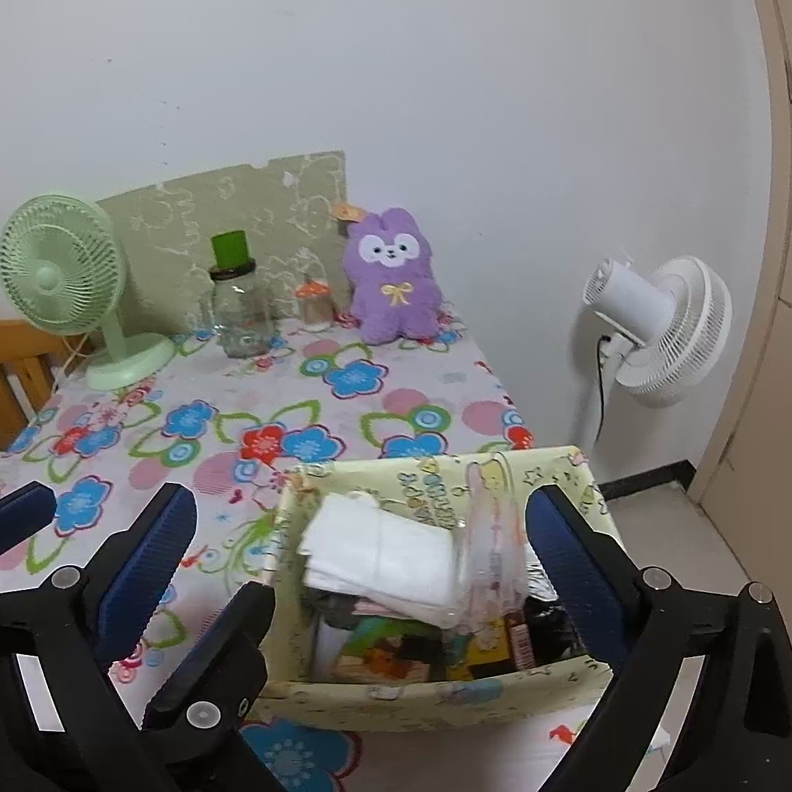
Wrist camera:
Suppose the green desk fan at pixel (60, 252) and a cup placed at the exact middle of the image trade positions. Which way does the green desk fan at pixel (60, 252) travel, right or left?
Right
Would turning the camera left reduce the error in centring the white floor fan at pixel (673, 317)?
No
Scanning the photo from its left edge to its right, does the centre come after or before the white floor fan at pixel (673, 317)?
Before
